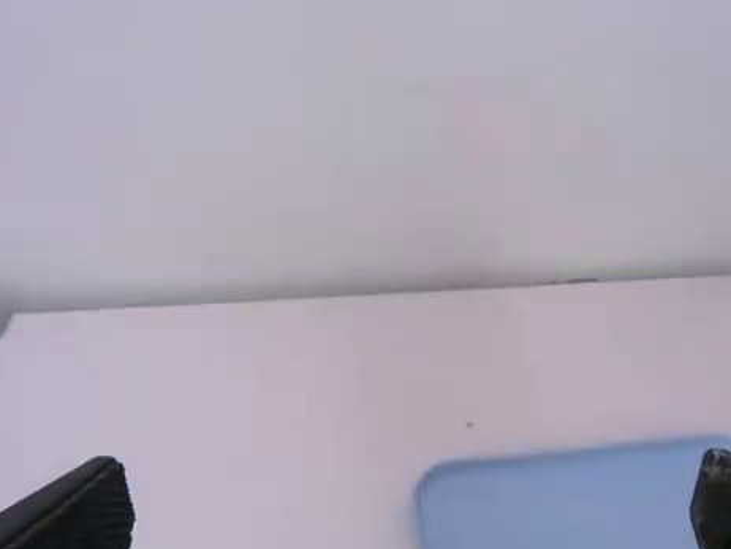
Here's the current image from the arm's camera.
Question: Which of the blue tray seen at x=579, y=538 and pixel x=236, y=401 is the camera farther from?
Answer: pixel x=236, y=401

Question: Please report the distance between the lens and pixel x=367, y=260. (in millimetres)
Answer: 601 millimetres

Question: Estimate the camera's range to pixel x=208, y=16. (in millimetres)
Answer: 450 millimetres

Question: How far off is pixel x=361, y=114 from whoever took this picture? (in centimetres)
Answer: 51 centimetres

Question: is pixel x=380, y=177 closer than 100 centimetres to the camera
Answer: yes

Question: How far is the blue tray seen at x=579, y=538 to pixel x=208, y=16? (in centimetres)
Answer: 45 centimetres

